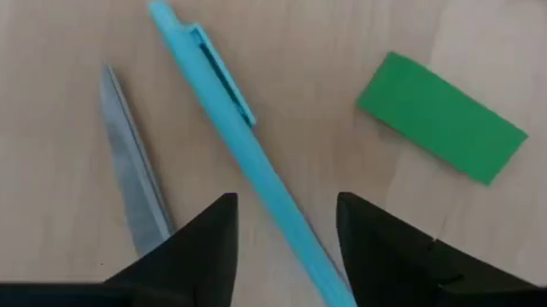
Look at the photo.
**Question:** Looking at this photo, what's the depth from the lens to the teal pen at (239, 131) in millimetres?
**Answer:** approx. 121 millimetres

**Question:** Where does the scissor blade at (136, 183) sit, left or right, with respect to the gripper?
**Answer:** left

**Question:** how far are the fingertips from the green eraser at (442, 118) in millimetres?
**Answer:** approx. 56 millimetres

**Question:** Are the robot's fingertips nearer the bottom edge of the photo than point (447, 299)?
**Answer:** no

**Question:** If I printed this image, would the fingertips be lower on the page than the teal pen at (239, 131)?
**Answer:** yes

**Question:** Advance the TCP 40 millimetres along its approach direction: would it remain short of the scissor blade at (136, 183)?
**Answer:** no

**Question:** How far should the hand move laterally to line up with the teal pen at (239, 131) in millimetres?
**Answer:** 14 millimetres to the left

